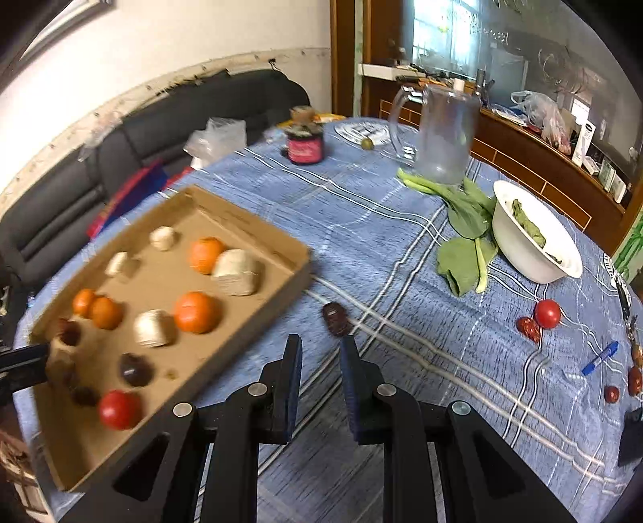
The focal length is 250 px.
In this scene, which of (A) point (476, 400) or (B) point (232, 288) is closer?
(A) point (476, 400)

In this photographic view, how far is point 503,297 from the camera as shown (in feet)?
0.634

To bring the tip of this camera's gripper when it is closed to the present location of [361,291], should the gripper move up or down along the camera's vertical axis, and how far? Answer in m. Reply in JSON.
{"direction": "up", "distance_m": 0.025}

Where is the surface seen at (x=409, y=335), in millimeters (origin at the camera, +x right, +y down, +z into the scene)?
(70, 45, 177)

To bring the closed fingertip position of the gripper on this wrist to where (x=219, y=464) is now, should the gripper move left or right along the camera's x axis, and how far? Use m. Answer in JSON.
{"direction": "left", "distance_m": 0.026}

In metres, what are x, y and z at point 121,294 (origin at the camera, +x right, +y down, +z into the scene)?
(-0.210, 0.019, 0.203)

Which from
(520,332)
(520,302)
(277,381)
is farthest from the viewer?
(520,302)

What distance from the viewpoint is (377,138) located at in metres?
0.413

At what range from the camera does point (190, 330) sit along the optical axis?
0.547 feet

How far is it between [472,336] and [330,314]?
0.400ft

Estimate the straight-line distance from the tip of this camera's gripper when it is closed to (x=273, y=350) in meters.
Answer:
0.059

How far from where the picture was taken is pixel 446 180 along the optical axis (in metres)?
0.292

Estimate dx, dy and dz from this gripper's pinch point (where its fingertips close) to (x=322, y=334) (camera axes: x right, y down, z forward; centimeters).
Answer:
(0.2, 0.6, 5.3)

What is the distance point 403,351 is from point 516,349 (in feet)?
0.365

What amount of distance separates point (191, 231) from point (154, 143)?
894 mm

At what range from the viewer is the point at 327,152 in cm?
37.9

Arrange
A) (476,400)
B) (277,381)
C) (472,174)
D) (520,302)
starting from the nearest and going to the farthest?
(277,381) → (476,400) → (520,302) → (472,174)

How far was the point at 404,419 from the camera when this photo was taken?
6.1 centimetres

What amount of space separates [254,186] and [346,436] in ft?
1.006

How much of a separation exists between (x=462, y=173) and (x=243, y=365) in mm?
353

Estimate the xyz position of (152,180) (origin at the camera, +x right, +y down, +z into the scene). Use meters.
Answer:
(-0.513, -0.303, 0.600)

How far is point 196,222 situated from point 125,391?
208mm

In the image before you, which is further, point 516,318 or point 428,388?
point 516,318

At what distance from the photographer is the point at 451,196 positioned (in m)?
0.269

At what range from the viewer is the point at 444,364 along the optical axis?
16.0 cm

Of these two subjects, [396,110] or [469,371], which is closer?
[469,371]

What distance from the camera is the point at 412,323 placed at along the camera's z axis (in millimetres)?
183
